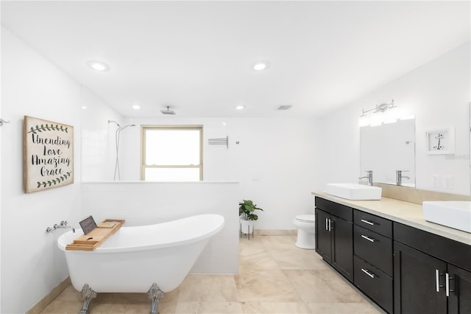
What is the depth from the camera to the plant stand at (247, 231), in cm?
387.0
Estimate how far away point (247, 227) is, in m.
3.85
